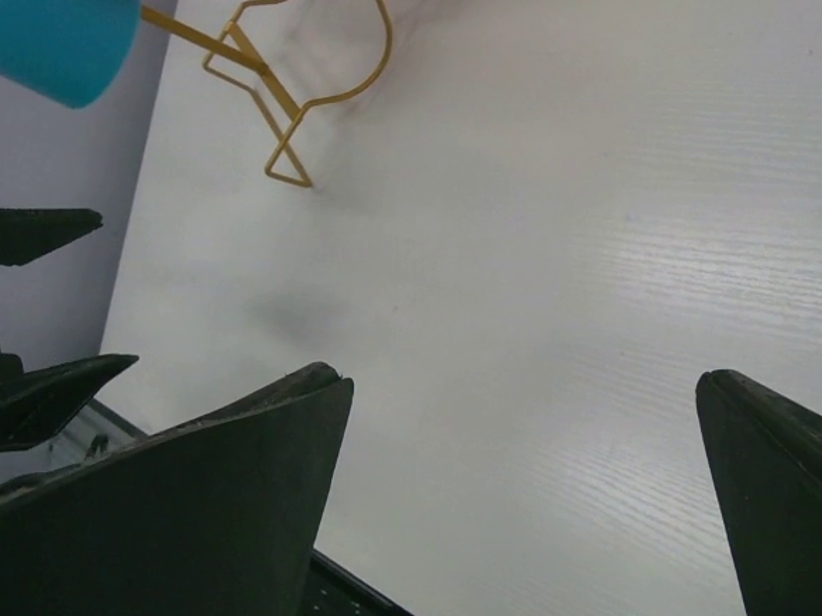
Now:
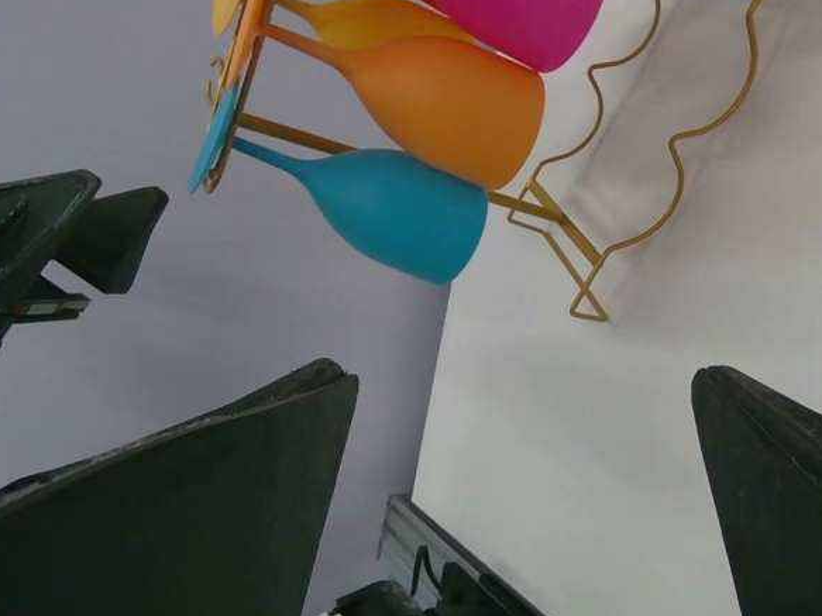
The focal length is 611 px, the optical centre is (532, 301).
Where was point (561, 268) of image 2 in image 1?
[265, 126]
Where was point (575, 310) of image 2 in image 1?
[272, 169]
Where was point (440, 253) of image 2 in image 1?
[71, 64]
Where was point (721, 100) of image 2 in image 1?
out of view
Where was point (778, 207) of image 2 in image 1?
[478, 74]
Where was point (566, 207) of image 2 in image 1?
[270, 59]
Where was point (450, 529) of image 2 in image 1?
[135, 421]
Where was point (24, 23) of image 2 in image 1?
out of view
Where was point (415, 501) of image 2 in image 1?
[95, 396]
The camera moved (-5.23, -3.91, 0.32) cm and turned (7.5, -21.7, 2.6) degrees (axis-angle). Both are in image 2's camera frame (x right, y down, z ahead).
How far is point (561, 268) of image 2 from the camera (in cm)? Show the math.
In image 1: (265, 126)
Lens distortion: small
Corrected for the turn = (265, 126) rotated by (-7.5, 21.7, -2.6) degrees = (510, 227)
Parallax in x = 510 − 561 = -51 px
Pixels from centre = 510 − 532 = -22 px
Depth = (focal length × move right − pixels from centre × move ahead) ÷ parallax = (611 × (-5.23) − (-22) × 0.32) ÷ (-51) = (-3195.53 − (-7.04)) ÷ (-51) = -3188.49 ÷ (-51) = 62.5 cm
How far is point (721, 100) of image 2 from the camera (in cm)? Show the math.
In image 1: out of view, so can't triangulate
Depth by eye ≈ 48.7 cm
